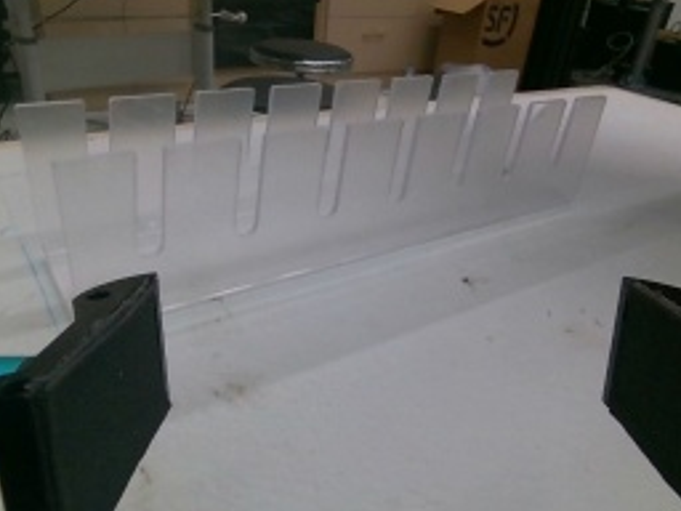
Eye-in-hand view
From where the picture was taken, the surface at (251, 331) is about 22 cm away.
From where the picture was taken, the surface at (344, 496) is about 16 cm away.
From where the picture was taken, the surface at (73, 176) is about 19 cm away.
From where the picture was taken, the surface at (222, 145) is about 21 cm away.
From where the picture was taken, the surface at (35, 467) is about 6 cm away.
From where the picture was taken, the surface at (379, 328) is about 24 cm away.
